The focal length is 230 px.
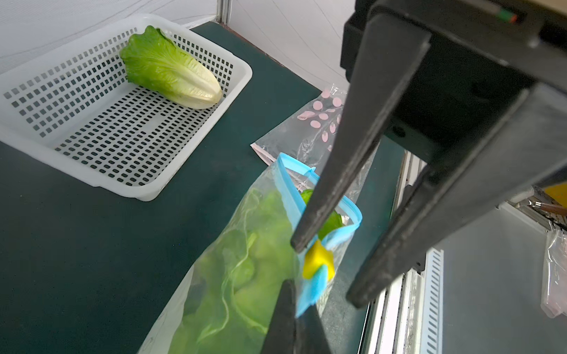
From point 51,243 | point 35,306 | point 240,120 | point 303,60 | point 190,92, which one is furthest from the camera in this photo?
point 303,60

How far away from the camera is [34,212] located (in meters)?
0.36

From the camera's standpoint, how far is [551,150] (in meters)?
0.06

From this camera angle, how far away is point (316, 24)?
2.162 ft

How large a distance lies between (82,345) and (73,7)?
0.53m

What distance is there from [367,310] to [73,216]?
49.3 cm

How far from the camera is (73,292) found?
0.33 metres

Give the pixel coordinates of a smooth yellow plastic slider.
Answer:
(317, 262)

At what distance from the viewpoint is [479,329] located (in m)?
0.46

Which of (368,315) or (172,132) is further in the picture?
(172,132)

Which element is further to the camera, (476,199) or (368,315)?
(368,315)

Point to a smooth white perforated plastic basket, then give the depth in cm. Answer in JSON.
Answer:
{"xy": [146, 191], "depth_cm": 31.0}

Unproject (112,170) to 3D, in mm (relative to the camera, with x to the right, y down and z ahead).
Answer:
(-286, -13, 409)

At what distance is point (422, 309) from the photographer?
44.8 cm

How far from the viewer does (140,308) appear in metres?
0.34

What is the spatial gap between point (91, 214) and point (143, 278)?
0.12 meters

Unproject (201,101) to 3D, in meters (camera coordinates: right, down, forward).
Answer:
(-0.170, -0.150, 0.494)

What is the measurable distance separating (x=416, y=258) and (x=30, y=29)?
635mm

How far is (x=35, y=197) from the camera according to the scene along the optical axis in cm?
36.6
